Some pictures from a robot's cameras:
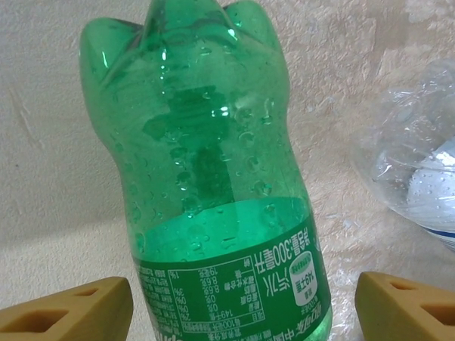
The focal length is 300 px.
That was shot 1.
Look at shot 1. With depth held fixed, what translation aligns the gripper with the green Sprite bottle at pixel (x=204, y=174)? 0.9 cm to the left and 4.0 cm up, then it's aligned.
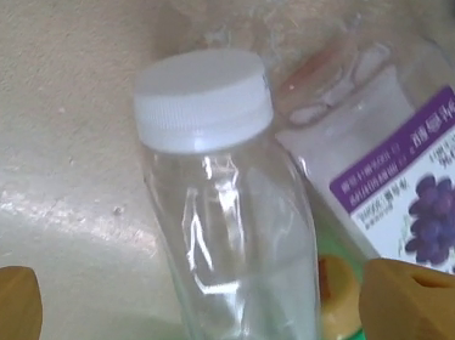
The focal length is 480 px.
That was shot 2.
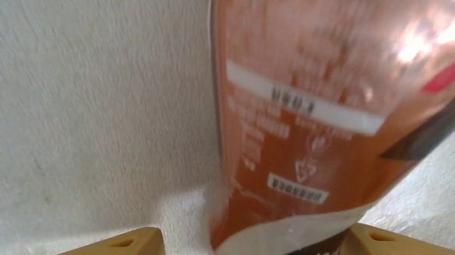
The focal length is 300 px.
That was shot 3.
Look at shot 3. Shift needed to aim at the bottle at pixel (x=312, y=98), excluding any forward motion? It needs 1.1 cm to the right and 5.3 cm up.
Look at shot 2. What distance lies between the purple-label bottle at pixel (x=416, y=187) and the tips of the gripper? I estimate 10.6 cm.
